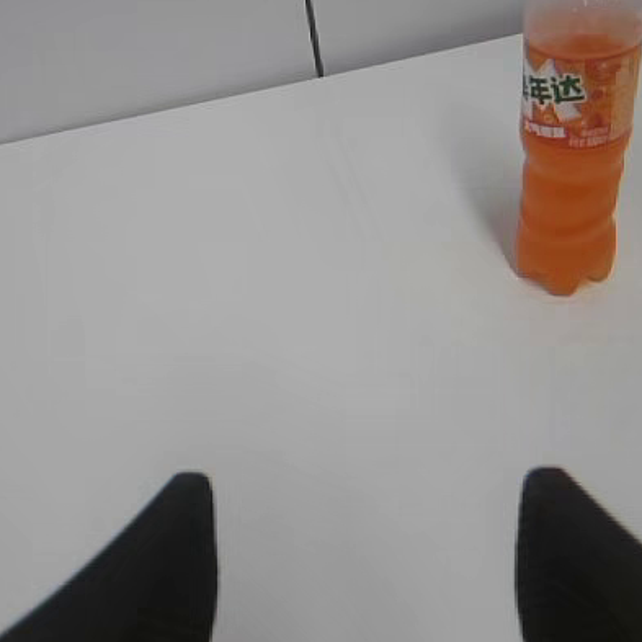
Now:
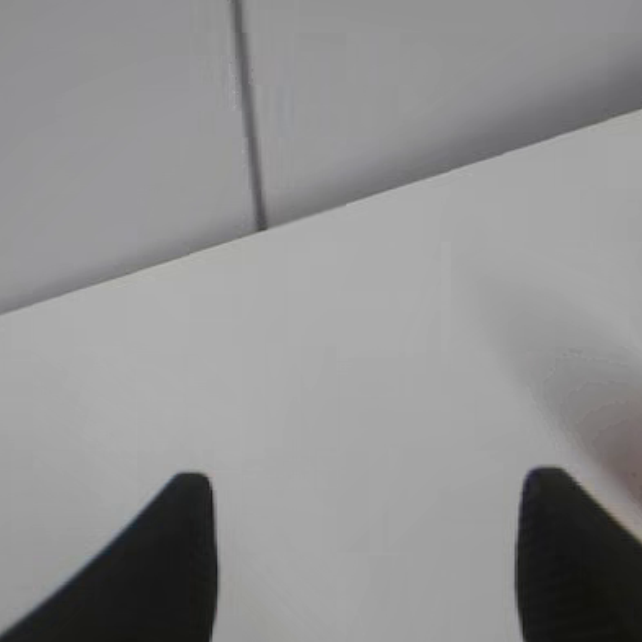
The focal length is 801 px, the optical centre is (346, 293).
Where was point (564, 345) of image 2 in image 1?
[490, 156]
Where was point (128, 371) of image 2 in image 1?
[211, 150]
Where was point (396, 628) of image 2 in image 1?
[324, 278]
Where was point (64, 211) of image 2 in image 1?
[186, 49]
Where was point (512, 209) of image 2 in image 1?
[495, 74]
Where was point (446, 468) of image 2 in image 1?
[384, 212]
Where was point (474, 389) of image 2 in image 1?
[420, 175]
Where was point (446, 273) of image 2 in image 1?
[431, 110]
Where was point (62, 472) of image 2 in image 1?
[163, 196]
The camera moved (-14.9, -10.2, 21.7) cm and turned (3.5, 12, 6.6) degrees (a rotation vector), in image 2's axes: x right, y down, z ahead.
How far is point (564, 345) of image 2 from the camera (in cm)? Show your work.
Same point in image 1: (490, 156)
Lens distortion: small
With the camera's turn undone = (490, 156) rotated by (-3.5, -12, -6.6) degrees = (307, 202)
Shift in x = 307 − 564 = -257 px
Pixels from centre = 307 − 346 = -39 px
Depth = (focal length × move right − pixels from centre × move ahead) ÷ shift = (801 × (-14.9) − (-39) × 21.7) ÷ (-257) = (-11934.9 − (-846.3)) ÷ (-257) = -11088.6 ÷ (-257) = 43.1 cm
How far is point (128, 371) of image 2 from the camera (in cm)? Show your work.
Same point in image 1: (211, 150)
Lens distortion: small
With the camera's turn undone = (211, 150) rotated by (-3.5, -12, -6.6) degrees = (18, 220)
Shift in y = 220 − 371 = -151 px
Pixels from centre = 220 − 293 = -73 px
Depth = (focal length × move down − pixels from centre × move ahead) ÷ shift = (801 × (-10.2) − (-73) × 21.7) ÷ (-151) = (-8170.2 − (-1584.1)) ÷ (-151) = -6586.1 ÷ (-151) = 43.6 cm
